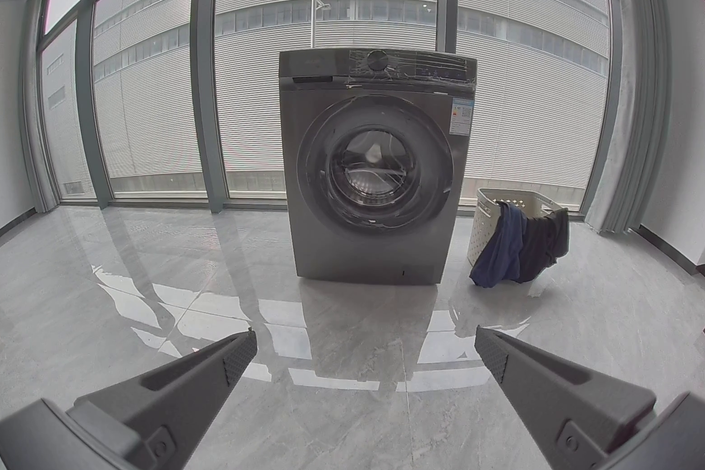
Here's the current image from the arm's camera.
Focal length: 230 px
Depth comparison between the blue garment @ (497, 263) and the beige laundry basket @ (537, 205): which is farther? the beige laundry basket
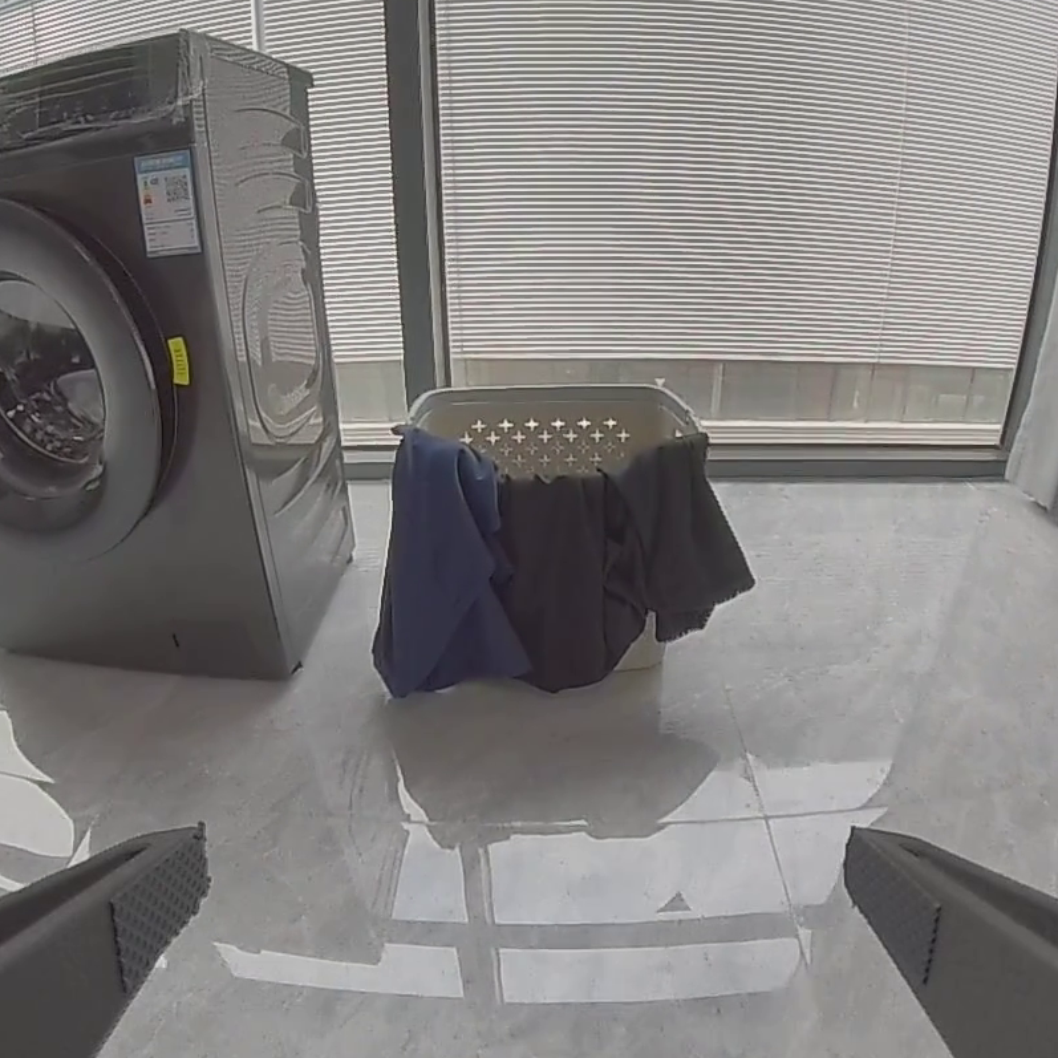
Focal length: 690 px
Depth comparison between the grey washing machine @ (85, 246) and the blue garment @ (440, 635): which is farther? the blue garment
